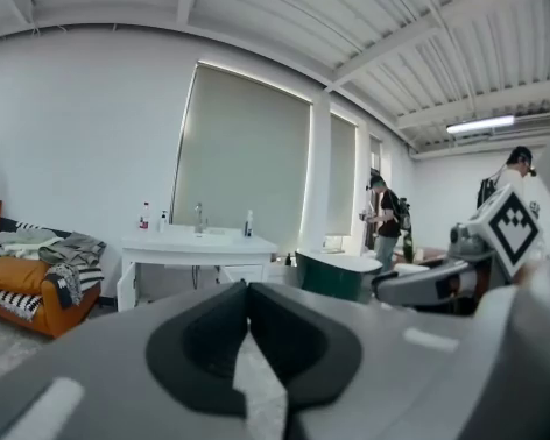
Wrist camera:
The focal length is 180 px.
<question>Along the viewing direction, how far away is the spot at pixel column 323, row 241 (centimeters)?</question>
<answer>I'd estimate 223 cm.</answer>
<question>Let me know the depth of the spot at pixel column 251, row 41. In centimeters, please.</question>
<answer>The depth is 123 cm.</answer>
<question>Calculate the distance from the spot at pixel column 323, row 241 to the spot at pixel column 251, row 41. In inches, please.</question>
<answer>Best guess: 95 in.</answer>
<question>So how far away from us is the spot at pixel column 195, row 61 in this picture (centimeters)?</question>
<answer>117 cm from the camera.</answer>
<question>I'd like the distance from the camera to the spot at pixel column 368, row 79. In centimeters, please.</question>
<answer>190 cm from the camera.</answer>
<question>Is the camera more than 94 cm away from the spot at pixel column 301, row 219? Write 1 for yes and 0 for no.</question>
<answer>1</answer>
